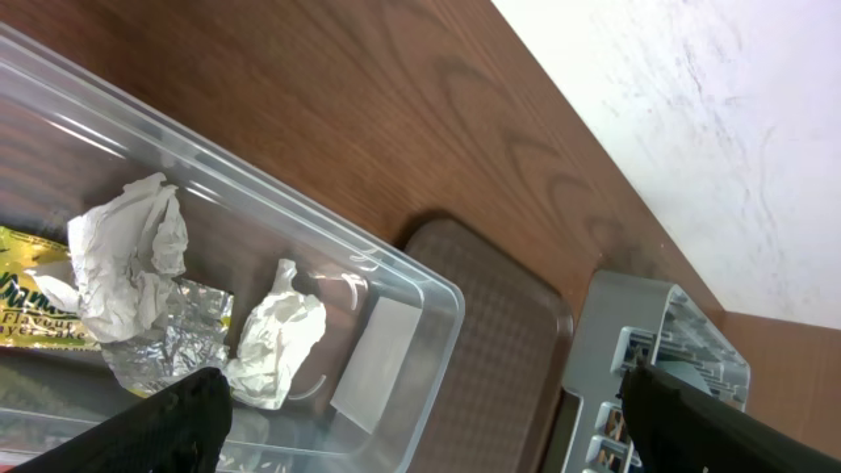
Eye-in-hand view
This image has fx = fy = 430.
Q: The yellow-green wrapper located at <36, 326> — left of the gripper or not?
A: Yes
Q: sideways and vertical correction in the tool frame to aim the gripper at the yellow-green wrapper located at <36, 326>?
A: The sideways and vertical offset from the gripper's axis to the yellow-green wrapper located at <36, 326> is 197 millimetres left and 63 millimetres down.
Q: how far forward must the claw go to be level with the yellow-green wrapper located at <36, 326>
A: Depth-wise, along the approach, the yellow-green wrapper located at <36, 326> lies in front of the fingers by 102 millimetres.
